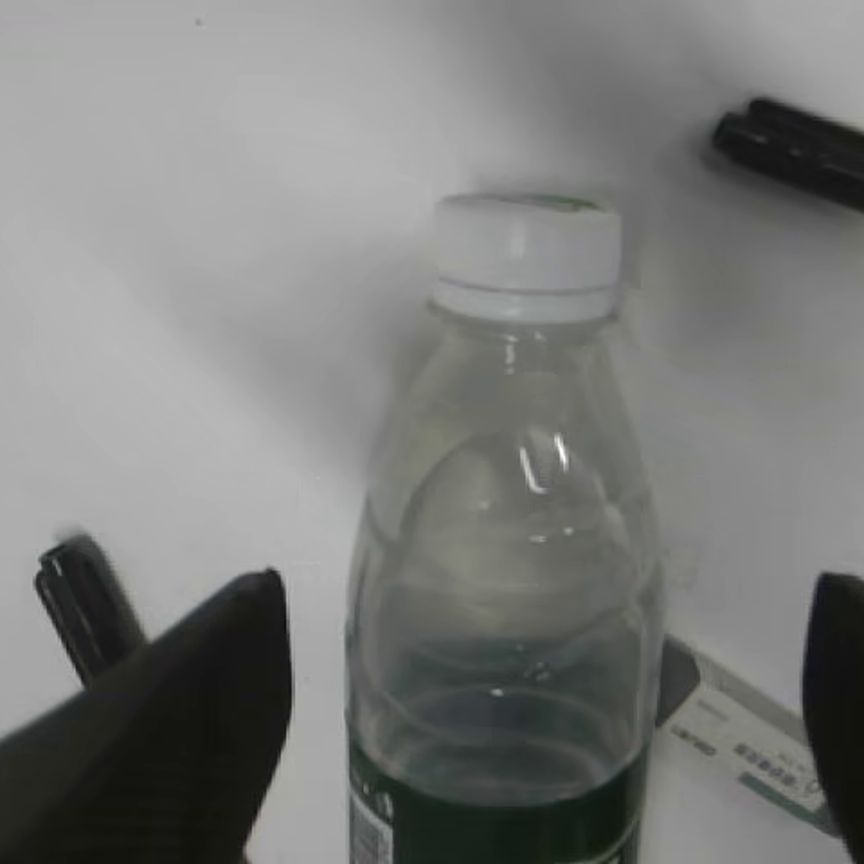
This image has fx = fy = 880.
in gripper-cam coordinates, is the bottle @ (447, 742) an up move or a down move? Down
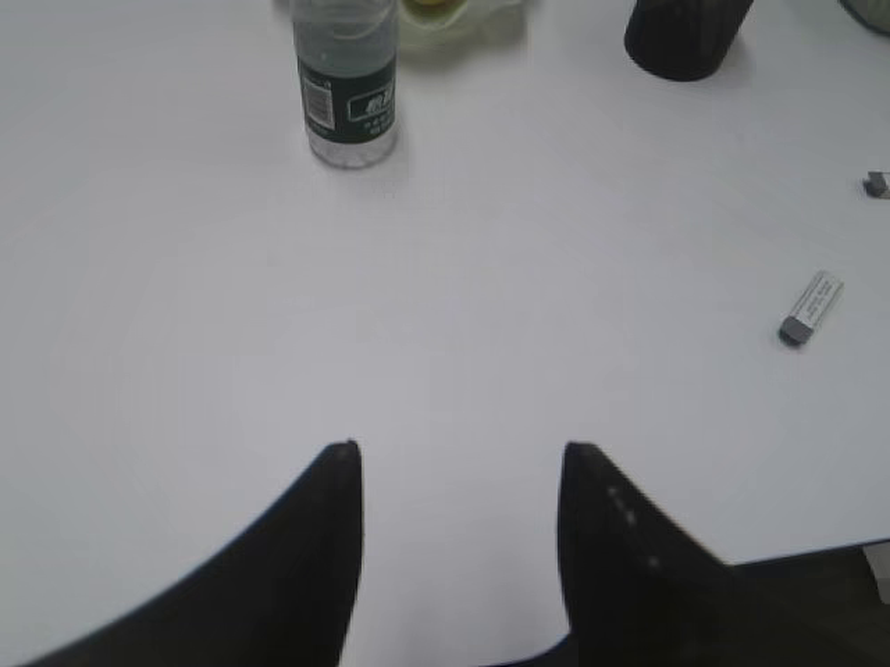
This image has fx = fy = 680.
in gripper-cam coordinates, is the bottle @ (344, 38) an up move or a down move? Up
